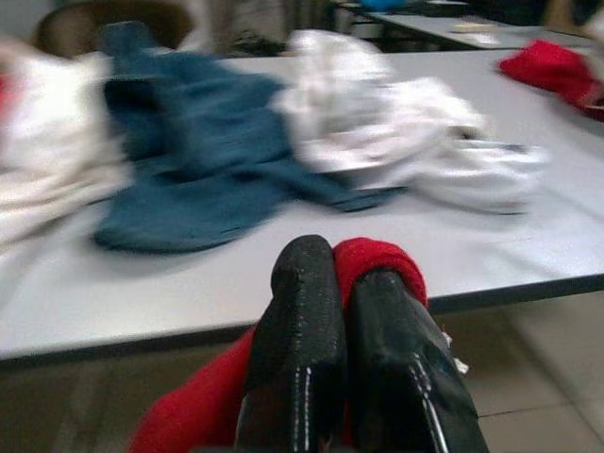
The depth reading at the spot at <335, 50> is 0.370 meters.
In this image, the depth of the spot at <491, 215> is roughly 0.304 meters.
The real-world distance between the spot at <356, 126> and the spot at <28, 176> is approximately 0.241 meters.
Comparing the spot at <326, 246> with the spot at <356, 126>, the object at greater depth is the spot at <356, 126>.
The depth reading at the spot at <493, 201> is 0.297 meters.
